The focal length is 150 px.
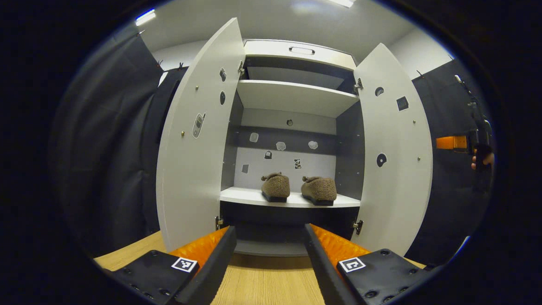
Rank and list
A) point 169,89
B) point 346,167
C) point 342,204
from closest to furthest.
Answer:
point 342,204 → point 346,167 → point 169,89

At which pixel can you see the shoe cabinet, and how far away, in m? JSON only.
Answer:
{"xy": [298, 60], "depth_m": 0.526}

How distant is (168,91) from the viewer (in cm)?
94.0

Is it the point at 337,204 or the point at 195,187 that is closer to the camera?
the point at 195,187

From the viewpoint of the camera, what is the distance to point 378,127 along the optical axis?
37.4cm

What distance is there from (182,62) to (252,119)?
1.251m

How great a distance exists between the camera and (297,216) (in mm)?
651

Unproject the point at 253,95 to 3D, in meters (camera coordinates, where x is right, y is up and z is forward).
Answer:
(-0.076, 0.288, 0.615)

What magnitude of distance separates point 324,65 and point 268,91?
0.979 ft

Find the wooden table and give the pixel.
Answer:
(261,288)

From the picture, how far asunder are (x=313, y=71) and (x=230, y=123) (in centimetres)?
47.6

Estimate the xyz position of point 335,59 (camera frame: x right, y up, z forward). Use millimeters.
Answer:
(288, 480, 498)

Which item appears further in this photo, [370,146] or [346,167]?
[346,167]

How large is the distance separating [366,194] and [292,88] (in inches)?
20.11

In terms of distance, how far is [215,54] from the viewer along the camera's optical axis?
0.265 metres

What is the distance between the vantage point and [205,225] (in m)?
0.317

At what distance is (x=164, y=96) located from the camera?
916mm

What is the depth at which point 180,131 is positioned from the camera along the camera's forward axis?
213mm

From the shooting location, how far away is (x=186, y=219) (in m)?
0.232
